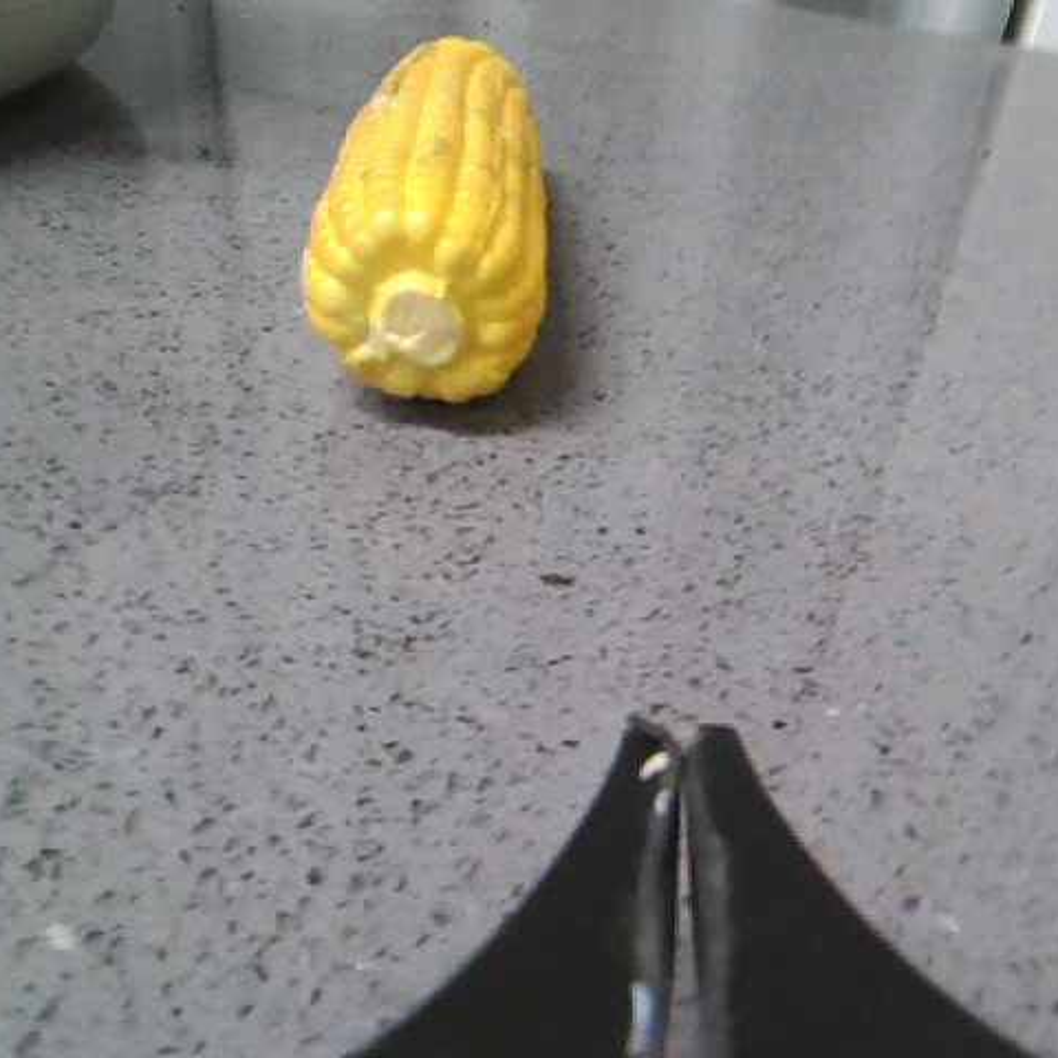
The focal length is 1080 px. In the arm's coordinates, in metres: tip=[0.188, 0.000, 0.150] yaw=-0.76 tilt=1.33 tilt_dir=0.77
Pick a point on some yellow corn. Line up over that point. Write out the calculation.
Yellow corn: at (428, 236)
Going straight down, the gripper lands at: (648, 1001)
Offset right in the picture ~ -0.050 m
Offset up in the picture ~ 0.121 m
Picture right, in the arm's axes = (cos(yaw), sin(yaw)) = (cos(-0.76), sin(-0.76)) = (0.725, -0.689)
Picture up, in the arm's axes = (-sin(yaw), cos(yaw)) = (0.689, 0.725)
Move = offset right * picture right + offset up * picture up = -0.050 * (0.725, -0.689) + 0.121 * (0.689, 0.725) = (0.047, 0.122) m
Goal = tip + move = (0.188, 0.000) + (0.047, 0.122) = (0.235, 0.122) m
Length of the move = sqrt(0.047**2 + 0.122**2) = 0.131 m
Already lined up (within 0.02 m)? 0.131 >= 0.02, so no
